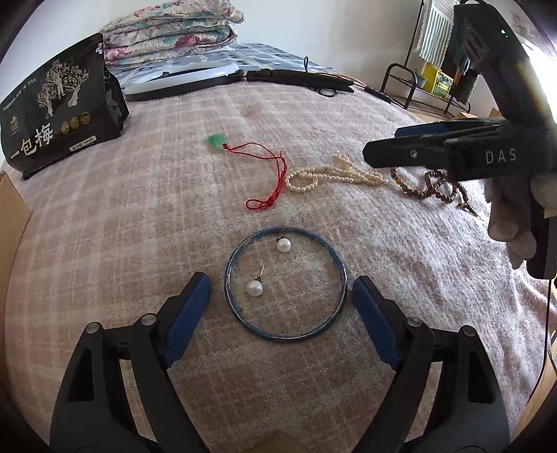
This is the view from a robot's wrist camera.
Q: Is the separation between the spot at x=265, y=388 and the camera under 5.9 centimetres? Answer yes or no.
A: no
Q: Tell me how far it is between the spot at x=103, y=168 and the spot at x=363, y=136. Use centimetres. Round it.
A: 30
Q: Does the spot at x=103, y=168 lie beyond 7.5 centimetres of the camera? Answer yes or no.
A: yes
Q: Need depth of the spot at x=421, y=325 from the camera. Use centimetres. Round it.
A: 6
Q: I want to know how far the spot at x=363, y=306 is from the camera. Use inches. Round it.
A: 4
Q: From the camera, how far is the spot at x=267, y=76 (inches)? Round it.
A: 14
